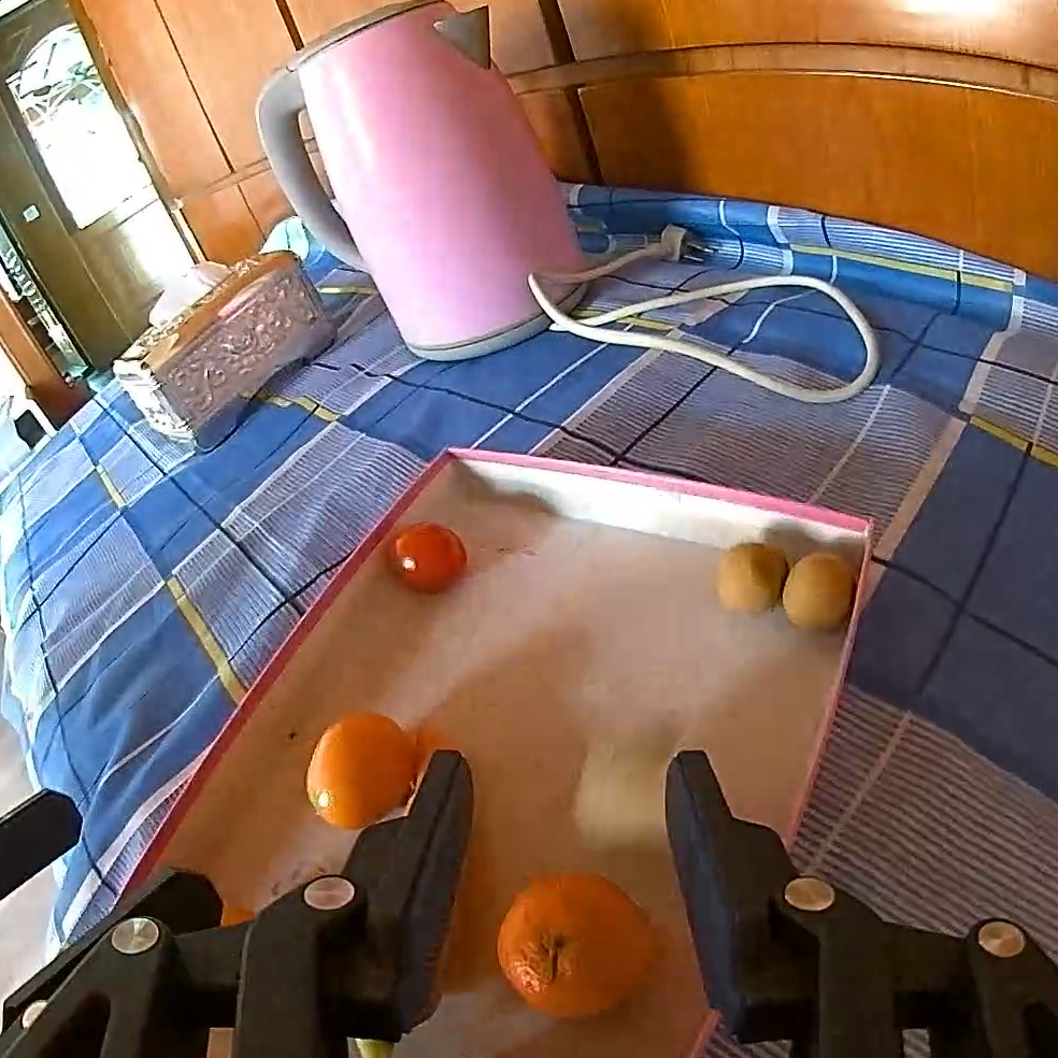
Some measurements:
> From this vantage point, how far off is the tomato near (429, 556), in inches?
10.4 inches
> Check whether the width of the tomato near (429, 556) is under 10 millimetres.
no
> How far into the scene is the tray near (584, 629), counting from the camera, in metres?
0.245 metres
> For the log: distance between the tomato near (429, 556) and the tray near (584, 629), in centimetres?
7.0 centimetres
